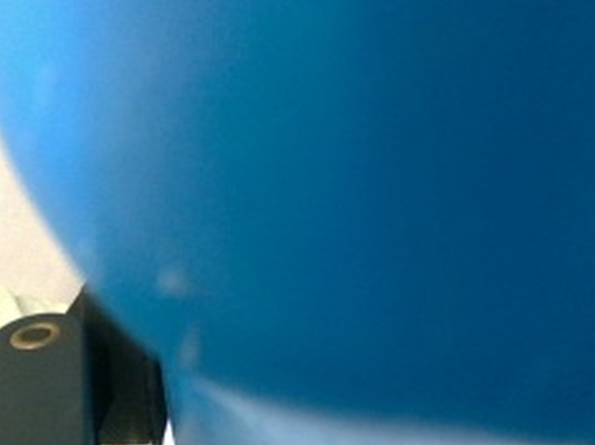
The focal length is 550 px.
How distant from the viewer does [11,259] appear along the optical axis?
91.8 cm

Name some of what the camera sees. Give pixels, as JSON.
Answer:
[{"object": "blue wall", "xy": [391, 155]}]

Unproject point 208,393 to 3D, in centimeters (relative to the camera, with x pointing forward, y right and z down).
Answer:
(7.4, -1.2, 2.3)

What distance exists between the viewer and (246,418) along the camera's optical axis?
0.238 feet

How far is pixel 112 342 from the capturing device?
8.4 centimetres

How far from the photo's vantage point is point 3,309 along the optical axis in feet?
1.257

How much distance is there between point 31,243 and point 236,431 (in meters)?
0.976

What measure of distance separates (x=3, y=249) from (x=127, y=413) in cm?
97.0

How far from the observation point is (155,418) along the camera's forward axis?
8.6cm

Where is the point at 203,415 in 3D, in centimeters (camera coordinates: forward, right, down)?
(7.9, -1.4, 2.8)

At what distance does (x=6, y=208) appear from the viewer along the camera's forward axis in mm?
974

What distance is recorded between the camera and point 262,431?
7.3 cm

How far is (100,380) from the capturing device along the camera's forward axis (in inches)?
3.25
